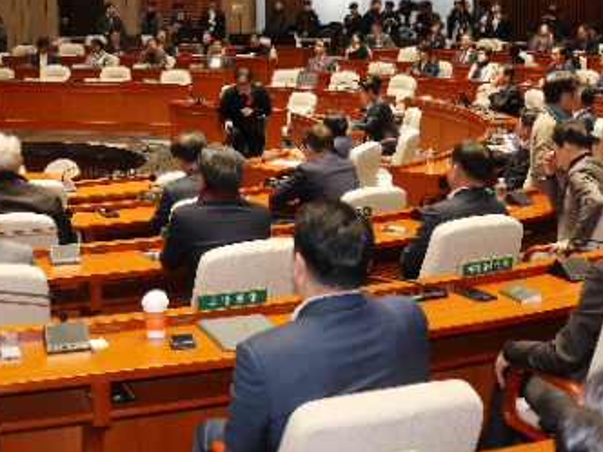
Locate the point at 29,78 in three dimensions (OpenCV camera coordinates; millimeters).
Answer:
(-3667, -1993, 13276)

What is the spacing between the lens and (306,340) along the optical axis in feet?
7.28

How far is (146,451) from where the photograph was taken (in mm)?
2987

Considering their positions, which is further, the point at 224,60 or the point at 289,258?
the point at 224,60

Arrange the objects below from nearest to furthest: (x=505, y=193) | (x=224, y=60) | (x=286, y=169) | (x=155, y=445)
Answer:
(x=155, y=445) < (x=505, y=193) < (x=286, y=169) < (x=224, y=60)

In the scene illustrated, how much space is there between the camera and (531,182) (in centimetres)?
609

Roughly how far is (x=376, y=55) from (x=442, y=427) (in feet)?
44.5

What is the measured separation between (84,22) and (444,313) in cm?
1650

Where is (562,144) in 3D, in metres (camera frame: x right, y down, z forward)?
(1.22, -0.38, 4.53)

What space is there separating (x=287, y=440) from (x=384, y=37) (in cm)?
1412

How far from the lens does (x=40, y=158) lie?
10.7 meters

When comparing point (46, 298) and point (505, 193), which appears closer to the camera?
point (46, 298)

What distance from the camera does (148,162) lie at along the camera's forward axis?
9251 millimetres

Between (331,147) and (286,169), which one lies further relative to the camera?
(286,169)

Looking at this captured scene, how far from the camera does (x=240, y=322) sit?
2968 mm

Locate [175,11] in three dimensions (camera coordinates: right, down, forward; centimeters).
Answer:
(-224, -381, 1730)

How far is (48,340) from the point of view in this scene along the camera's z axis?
284cm

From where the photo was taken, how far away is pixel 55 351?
2795 millimetres

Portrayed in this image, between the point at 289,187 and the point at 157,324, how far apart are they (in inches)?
101

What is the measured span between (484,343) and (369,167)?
3.60 m

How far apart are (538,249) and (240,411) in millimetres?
2420

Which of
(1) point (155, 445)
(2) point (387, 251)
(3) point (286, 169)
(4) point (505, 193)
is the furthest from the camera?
(3) point (286, 169)

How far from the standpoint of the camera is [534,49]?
13.7m
